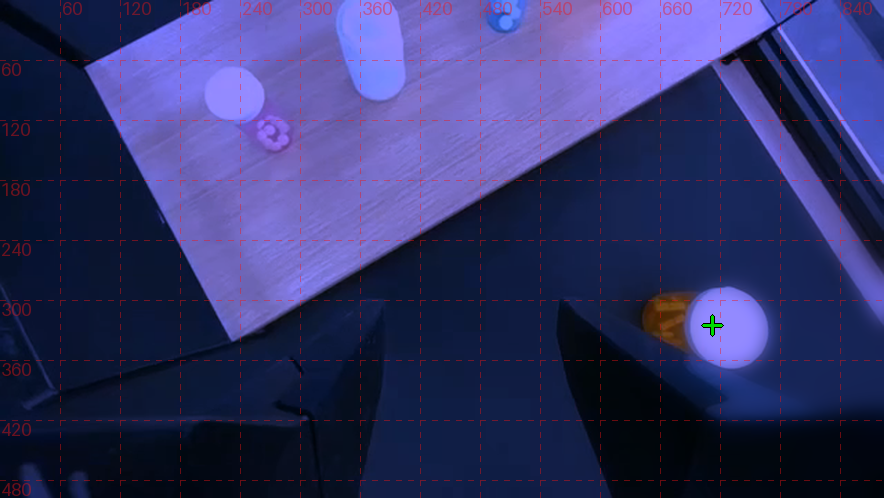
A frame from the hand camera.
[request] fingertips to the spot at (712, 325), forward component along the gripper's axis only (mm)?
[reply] 124
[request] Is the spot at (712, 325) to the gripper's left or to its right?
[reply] right
